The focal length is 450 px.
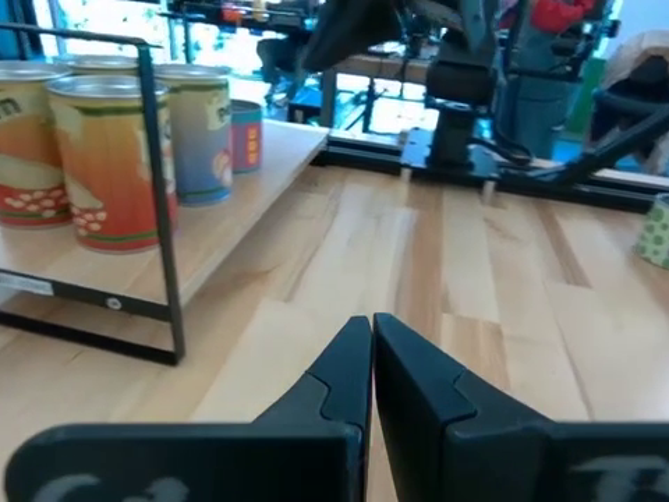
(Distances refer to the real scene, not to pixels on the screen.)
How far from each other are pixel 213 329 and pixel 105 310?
7.7 cm

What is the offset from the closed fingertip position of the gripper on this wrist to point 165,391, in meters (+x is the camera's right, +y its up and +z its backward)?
(-0.105, -0.060, -0.145)

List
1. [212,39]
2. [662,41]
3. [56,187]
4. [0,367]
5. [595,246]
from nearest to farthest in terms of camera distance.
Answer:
[0,367] → [56,187] → [595,246] → [662,41] → [212,39]

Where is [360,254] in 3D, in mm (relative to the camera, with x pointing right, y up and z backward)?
(23, -3, -414)

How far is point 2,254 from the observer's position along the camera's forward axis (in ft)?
0.91

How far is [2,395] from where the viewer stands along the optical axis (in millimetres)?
240

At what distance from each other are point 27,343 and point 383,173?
44.9 cm

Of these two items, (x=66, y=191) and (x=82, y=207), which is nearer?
(x=82, y=207)

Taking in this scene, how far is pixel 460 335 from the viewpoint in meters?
0.33

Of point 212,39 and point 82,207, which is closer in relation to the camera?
point 82,207

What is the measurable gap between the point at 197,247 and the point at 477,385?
0.881 ft

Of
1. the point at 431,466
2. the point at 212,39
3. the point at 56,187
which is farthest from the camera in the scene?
the point at 212,39

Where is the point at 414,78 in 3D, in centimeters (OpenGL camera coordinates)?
(29.6, 63.6, -167.6)

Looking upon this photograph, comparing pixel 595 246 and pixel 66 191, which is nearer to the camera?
pixel 66 191

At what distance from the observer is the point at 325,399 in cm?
6.5

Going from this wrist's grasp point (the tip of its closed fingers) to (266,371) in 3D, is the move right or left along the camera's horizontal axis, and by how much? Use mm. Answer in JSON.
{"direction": "left", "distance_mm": 50}

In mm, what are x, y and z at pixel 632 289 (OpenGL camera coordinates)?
(264, -34, -401)

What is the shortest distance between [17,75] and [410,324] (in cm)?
30.2

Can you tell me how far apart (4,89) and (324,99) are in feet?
5.32

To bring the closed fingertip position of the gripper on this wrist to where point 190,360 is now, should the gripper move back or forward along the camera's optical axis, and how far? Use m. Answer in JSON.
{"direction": "forward", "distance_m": 0.167}

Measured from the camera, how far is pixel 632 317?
0.36 metres

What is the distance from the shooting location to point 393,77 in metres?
1.73

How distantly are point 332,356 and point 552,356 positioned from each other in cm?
28.3

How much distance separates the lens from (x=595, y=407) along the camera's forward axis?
274 mm

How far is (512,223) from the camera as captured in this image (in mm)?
502

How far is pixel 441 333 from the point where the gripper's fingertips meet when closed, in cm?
22.9

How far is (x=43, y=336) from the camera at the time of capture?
0.925 feet
